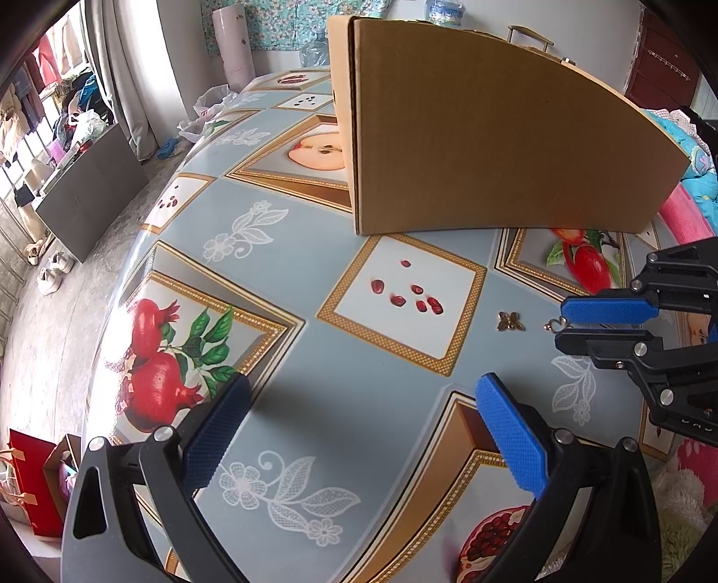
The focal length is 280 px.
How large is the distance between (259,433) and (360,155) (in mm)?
120

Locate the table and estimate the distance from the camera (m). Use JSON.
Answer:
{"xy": [314, 359], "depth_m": 0.114}

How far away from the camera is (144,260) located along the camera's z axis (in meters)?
0.143

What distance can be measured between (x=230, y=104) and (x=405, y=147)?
1.135ft

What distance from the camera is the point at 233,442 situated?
9.5cm

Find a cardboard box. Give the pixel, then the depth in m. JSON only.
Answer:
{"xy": [494, 135], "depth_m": 0.091}

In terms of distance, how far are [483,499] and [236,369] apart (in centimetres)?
11.9

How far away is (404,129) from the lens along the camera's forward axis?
0.090 meters

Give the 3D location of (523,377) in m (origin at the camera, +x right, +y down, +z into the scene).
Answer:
(0.075, 0.034, 0.107)

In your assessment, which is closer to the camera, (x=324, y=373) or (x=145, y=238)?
(x=324, y=373)

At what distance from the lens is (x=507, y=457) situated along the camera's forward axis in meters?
0.071

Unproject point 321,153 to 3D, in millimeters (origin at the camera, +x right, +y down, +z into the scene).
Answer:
(-29, -115, 190)

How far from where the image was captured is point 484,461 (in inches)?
3.55

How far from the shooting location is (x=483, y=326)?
0.393 feet

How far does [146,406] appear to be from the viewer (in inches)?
3.88

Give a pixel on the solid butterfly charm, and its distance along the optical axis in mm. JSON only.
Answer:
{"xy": [510, 321], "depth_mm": 121}

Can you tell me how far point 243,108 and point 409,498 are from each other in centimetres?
39.9

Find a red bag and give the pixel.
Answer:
[27,485]

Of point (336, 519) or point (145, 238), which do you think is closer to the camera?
point (336, 519)

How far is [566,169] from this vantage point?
104mm

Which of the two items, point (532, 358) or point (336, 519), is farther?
point (532, 358)
